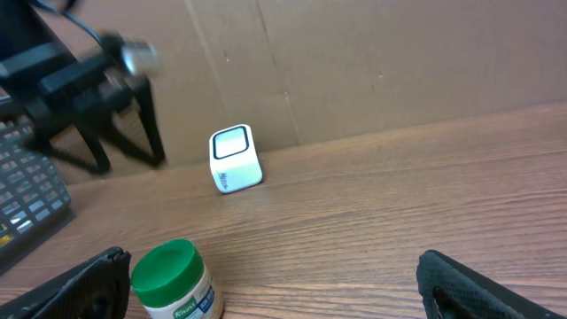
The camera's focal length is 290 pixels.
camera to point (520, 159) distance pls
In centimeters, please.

Roughly 39.3 cm.

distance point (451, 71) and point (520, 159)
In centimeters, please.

Roughly 20.1 cm.

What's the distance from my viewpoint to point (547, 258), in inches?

Roughly 10.3 in.

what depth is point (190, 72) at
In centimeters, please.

Roughly 63.8 cm.

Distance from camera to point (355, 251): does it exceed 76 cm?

No.

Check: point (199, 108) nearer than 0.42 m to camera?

No.

